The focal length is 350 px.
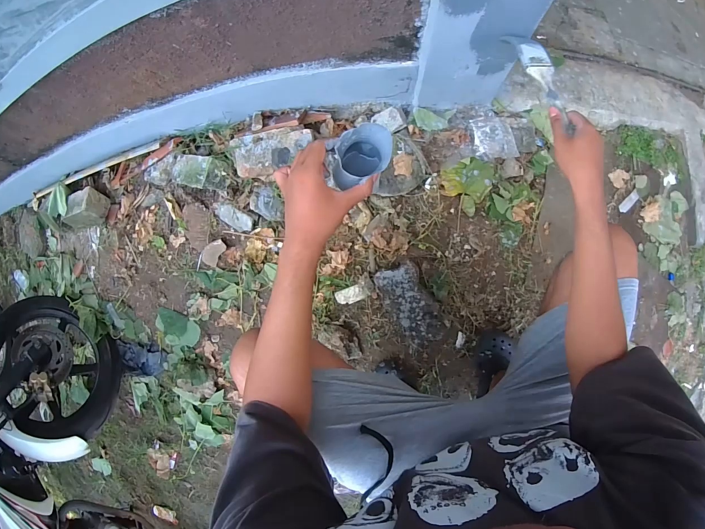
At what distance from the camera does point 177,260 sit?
2.939ft

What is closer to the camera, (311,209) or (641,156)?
(311,209)

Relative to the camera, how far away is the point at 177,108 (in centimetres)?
69.6

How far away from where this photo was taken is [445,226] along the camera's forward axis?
2.719ft

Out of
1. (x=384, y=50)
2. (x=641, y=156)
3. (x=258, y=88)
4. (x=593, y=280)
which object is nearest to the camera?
(x=593, y=280)

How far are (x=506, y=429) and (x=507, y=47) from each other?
64.8cm

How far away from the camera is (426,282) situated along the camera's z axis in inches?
33.44

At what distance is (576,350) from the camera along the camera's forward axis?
37.0 cm

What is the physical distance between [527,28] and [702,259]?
3.599ft

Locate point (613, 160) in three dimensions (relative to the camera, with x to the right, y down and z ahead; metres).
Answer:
(0.778, -0.318, 0.787)

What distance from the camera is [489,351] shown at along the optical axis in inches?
32.34

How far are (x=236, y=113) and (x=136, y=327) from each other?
709 mm

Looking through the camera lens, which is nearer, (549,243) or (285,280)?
(285,280)

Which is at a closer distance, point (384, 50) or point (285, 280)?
point (285, 280)

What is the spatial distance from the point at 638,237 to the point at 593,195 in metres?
0.762

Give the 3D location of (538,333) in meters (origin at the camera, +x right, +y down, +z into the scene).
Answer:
(0.320, 0.123, 0.528)

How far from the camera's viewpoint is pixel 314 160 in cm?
40.6

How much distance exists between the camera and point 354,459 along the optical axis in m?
0.449

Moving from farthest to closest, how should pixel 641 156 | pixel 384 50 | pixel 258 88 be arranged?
pixel 641 156 > pixel 258 88 > pixel 384 50

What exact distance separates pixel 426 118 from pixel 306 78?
0.288 meters

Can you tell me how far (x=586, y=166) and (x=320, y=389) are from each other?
47.3 centimetres

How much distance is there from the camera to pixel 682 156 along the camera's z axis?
716mm

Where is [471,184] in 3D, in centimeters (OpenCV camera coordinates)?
(28.7, -19.6, 78.9)
